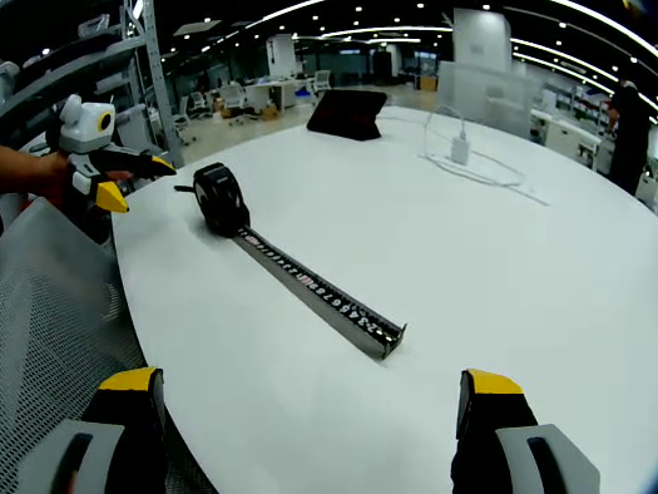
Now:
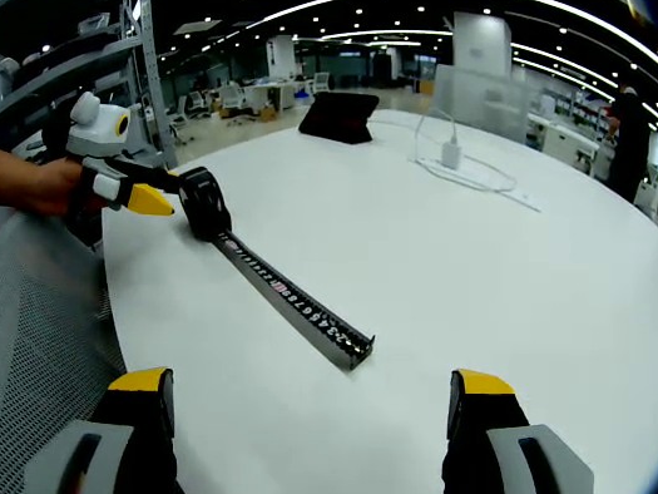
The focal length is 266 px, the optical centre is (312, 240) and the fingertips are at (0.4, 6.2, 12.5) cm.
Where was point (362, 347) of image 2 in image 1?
[394, 335]
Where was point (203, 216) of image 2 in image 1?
[221, 212]
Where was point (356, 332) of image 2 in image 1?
[387, 322]
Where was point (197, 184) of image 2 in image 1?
[215, 180]
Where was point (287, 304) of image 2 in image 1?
[315, 296]
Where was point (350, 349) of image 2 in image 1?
[381, 338]
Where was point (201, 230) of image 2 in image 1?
[219, 226]
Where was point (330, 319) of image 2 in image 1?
[359, 310]
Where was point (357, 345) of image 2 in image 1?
[389, 334]
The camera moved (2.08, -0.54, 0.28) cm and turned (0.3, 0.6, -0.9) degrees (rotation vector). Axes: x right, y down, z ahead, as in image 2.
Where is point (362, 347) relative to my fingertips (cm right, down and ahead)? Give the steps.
Match in image 1: (394, 335)
Lens distortion: too large to triangulate
Estimated depth ≈ 18.1 cm
Right of the camera ≈ 3.7 cm
Down from the camera ≈ 7.8 cm
From the fingertips = (right, down, depth) - fingertips = (3.7, 7.8, 18.1) - (0.4, 6.2, 12.5) = (3.3, 1.6, 5.6) cm
Between the fingers? no
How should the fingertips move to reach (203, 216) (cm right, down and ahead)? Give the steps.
Match in image 1: (221, 212)
Lens distortion: too large to triangulate
Estimated depth ≈ 31.3 cm
Right of the camera ≈ -13.6 cm
Down from the camera ≈ -3.0 cm
From the fingertips = (right, down, depth) - fingertips = (-13.6, -3.0, 31.3) - (0.4, 6.2, 12.5) = (-14.0, -9.2, 18.8) cm
Between the fingers? no
